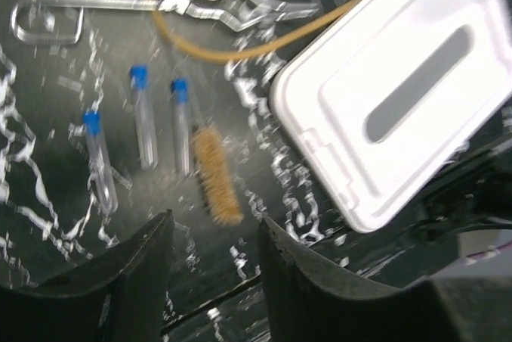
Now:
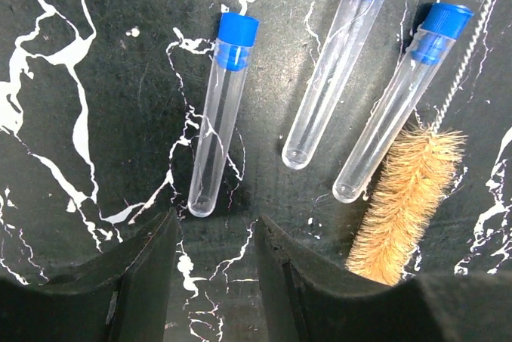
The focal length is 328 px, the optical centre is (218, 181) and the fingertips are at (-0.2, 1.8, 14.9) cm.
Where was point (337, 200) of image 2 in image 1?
[184, 178]
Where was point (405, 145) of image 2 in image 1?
[197, 137]
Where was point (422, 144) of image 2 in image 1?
[202, 133]
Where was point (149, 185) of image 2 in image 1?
[84, 206]
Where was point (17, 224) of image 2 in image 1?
[16, 256]
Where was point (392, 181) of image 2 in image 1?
[199, 155]
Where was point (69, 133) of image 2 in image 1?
[34, 191]
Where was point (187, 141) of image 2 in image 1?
[94, 174]
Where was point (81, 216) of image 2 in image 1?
[52, 239]
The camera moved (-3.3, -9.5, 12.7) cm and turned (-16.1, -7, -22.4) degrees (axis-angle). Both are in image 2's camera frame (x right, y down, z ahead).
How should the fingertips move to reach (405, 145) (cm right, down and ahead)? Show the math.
Same point in image 1: (197, 137)
Lens distortion: small
With the camera's turn undone = (197, 137) rotated by (16.1, 7, 22.4) degrees = (275, 42)
Shift in x = 275 − 405 = -130 px
Pixels from centre = 275 − 218 = 57 px
Depth = (focal length × move right − pixels from centre × move ahead) / shift = (328 × (-3.3) − 57 × 12.7) / (-130) = (-1082.4 − 723.9) / (-130) = -1806.3 / (-130) = 13.9 cm
Right of the camera = (x − centre x) × depth / focal length = (405 − 218) × 13.9 / 328 = 7.9 cm
Down from the camera = (y − centre y) × depth / focal length = (145 − 181) × 13.9 / 328 = -1.5 cm
From the fingertips = (right, down, depth) − fingertips = (7.9, -1.5, 13.9) − (-0.2, 1.8, 14.9) = (8.1, -3.3, -1.0) cm
Between the fingers? no
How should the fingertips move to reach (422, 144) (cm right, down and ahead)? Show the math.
Same point in image 1: (202, 133)
Lens distortion: small
With the camera's turn undone = (202, 133) rotated by (16.1, 7, 22.4) degrees = (282, 39)
Shift in x = 282 − 422 = -140 px
Pixels from centre = 282 − 218 = 64 px
Depth = (focal length × move right − pixels from centre × move ahead) / shift = (328 × (-3.3) − 64 × 12.7) / (-140) = (-1082.4 − 812.8) / (-140) = -1895.2 / (-140) = 13.5 cm
Right of the camera = (x − centre x) × depth / focal length = (422 − 218) × 13.5 / 328 = 8.4 cm
Down from the camera = (y − centre y) × depth / focal length = (144 − 181) × 13.5 / 328 = -1.5 cm
From the fingertips = (right, down, depth) − fingertips = (8.4, -1.5, 13.5) − (-0.2, 1.8, 14.9) = (8.6, -3.3, -1.4) cm
Between the fingers? no
